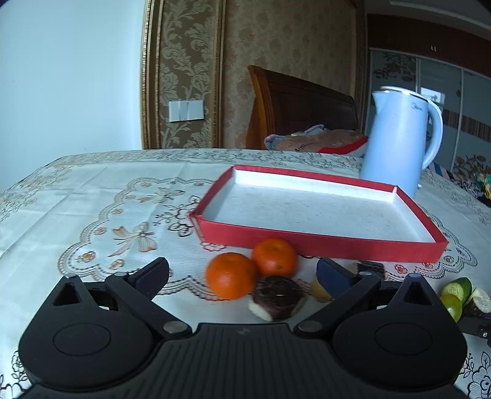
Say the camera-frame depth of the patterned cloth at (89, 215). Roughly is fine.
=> Looks like 29 cm.
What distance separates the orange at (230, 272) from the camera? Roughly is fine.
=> Around 18 cm.
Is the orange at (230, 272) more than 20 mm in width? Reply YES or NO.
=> YES
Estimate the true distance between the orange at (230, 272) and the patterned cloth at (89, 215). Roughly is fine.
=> Just about 25 cm.
